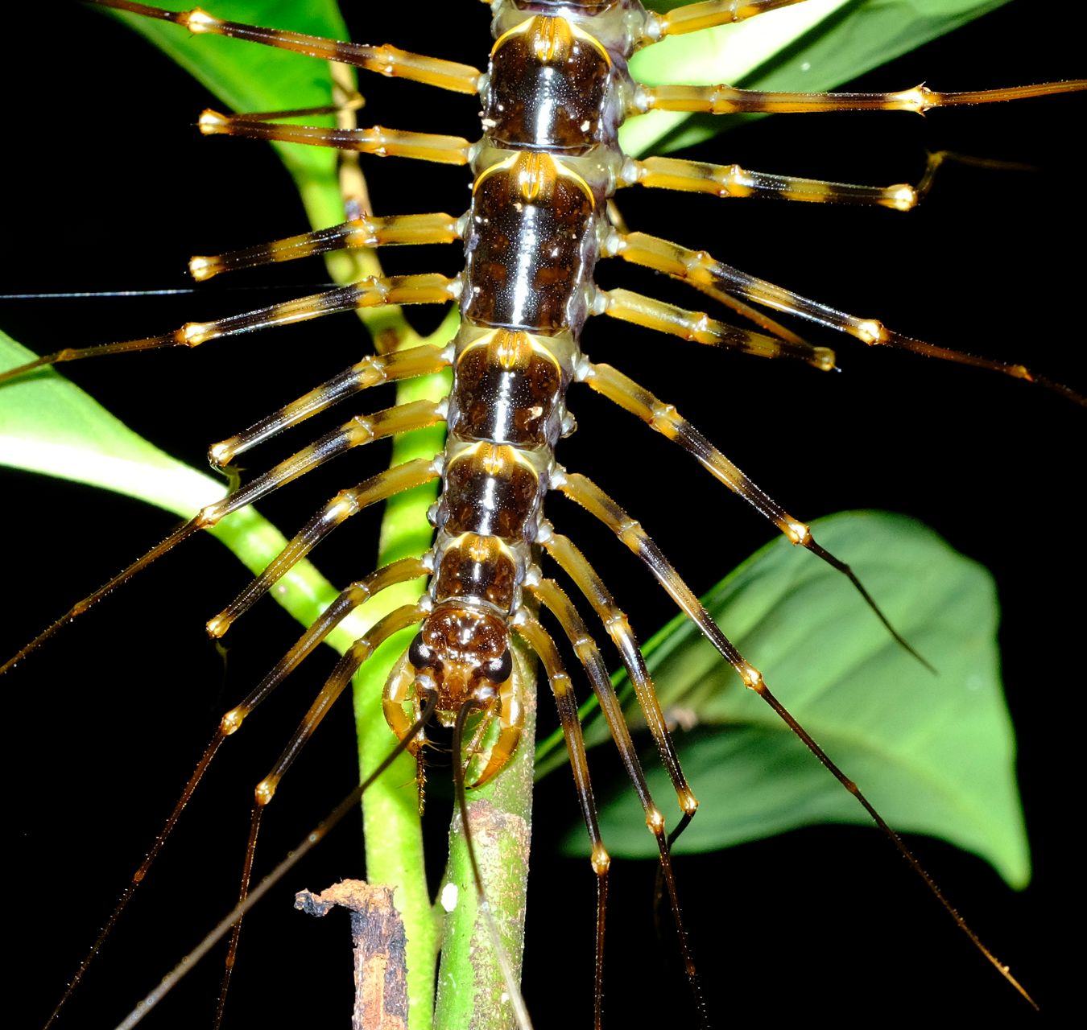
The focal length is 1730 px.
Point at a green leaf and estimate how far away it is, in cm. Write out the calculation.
Position in the image: (841, 701)
Edge pixels: (597, 734), (998, 672)
Size in the image = √((998 − 597)² + (734 − 672)²) = 406 px
Actual size ≈ 2.1 cm
Distance from the camera = focal length × actual size ÷ size in the image = 1730 × 2.1 ÷ 406 = 8.9 cm
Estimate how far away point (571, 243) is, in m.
0.078
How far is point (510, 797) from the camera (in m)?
0.075
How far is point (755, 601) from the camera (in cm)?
8.8
